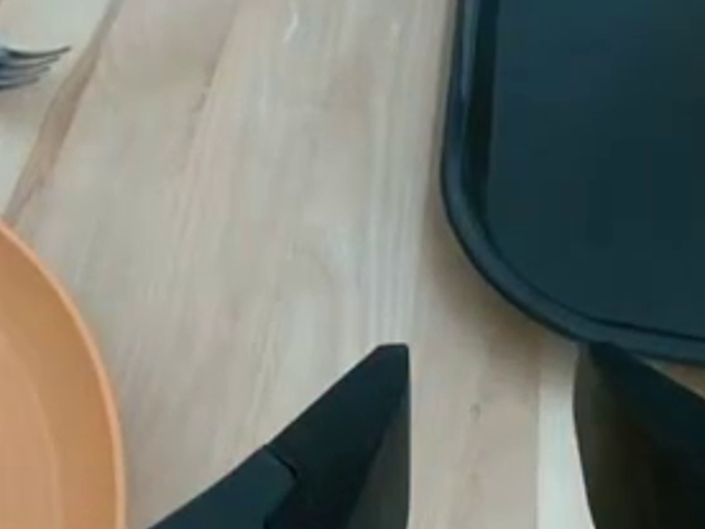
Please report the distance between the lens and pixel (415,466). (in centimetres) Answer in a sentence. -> The z-distance from the camera to pixel (415,466) is 26.3 centimetres.
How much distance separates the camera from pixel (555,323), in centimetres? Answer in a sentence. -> Looking through the camera, pixel (555,323) is about 27.5 centimetres away.
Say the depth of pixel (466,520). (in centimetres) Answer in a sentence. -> Pixel (466,520) appears at a camera distance of 25.6 centimetres.
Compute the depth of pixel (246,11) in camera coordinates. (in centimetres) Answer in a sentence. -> From the viewpoint of this photo, pixel (246,11) is 35.5 centimetres away.
